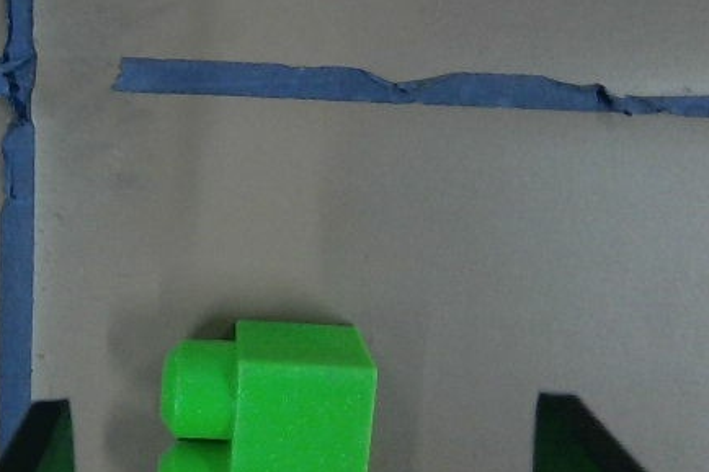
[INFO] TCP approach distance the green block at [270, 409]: 4.0 centimeters
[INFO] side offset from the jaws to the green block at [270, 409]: Left 0.5 centimeters
